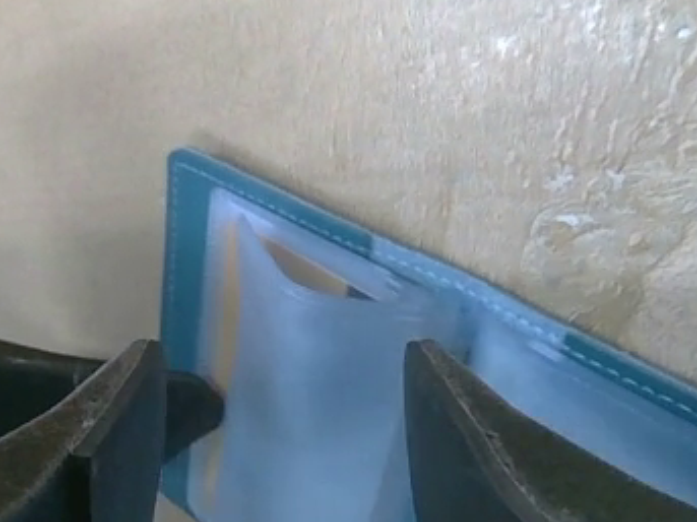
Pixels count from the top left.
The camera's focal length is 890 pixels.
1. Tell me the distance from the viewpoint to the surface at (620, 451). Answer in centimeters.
15.3
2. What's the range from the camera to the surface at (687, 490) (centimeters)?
14.7
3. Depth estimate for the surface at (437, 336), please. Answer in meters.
0.171
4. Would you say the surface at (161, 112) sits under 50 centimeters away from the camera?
Yes.
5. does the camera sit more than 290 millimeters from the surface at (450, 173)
No.
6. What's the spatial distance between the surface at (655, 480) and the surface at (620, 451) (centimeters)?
0.7
